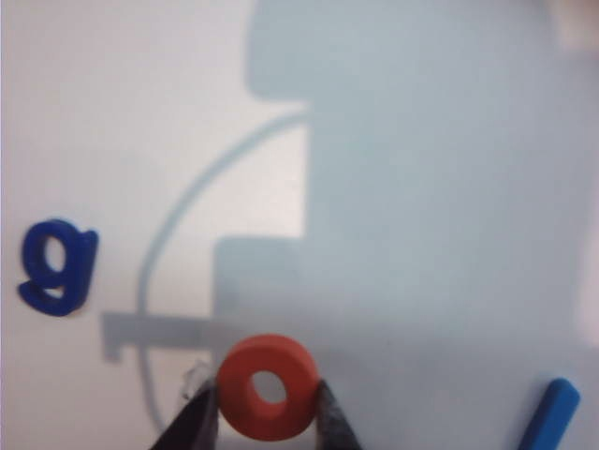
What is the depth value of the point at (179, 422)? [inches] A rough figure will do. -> 3 inches.
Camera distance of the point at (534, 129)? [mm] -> 118 millimeters.
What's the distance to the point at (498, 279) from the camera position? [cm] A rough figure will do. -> 13 centimeters.
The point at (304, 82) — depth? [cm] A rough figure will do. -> 12 centimeters.
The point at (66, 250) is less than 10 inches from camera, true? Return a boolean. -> True
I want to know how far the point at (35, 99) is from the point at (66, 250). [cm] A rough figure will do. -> 5 centimeters.
